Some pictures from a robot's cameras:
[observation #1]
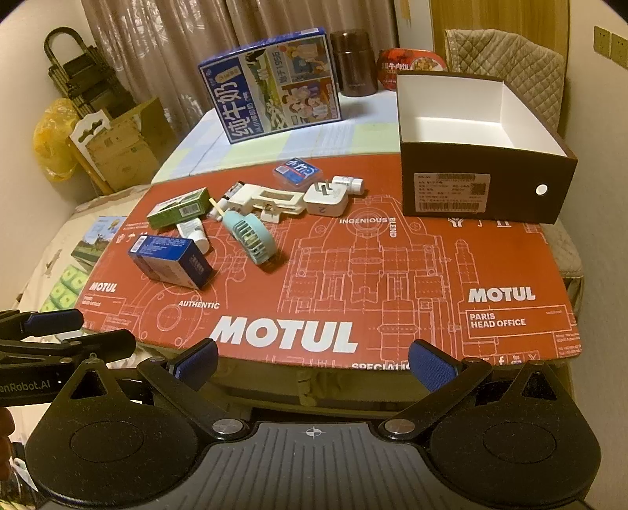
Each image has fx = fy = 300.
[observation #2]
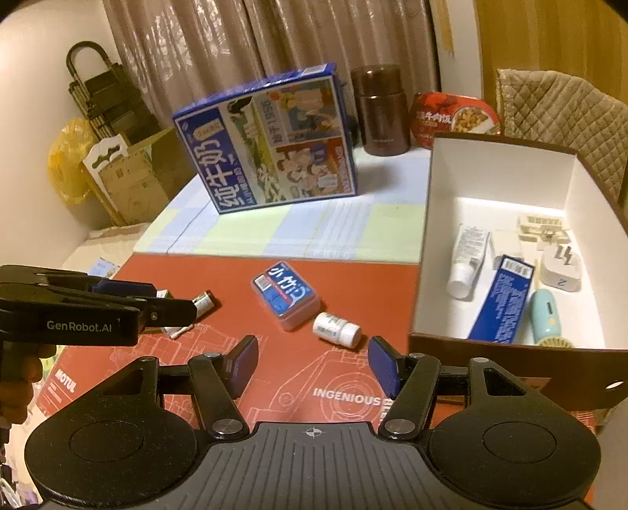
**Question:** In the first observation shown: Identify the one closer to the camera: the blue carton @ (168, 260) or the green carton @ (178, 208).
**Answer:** The blue carton

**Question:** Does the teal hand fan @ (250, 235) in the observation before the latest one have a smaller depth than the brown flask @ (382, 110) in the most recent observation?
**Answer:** Yes

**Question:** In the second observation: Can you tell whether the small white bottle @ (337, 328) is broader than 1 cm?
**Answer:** Yes

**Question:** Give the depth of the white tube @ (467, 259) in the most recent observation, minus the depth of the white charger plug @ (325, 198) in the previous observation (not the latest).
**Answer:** -9.3 cm

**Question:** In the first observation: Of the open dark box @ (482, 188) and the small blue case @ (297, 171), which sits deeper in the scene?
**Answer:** The small blue case

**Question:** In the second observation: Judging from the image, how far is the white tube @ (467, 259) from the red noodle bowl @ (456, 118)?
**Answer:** 35.6 cm

